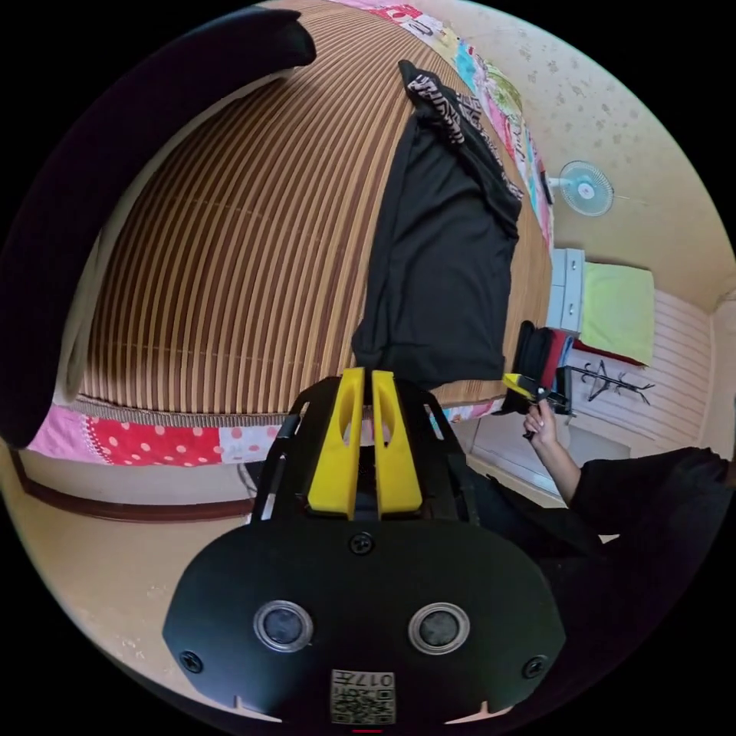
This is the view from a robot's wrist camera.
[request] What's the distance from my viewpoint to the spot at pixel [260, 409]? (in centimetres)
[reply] around 19.7 centimetres
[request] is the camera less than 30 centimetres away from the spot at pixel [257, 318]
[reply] yes
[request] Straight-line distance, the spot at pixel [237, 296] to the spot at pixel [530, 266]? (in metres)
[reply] around 1.068 metres
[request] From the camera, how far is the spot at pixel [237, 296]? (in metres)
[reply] around 0.156 metres
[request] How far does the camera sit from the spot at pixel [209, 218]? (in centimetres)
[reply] around 11.7 centimetres
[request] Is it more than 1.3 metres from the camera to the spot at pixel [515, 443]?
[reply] yes
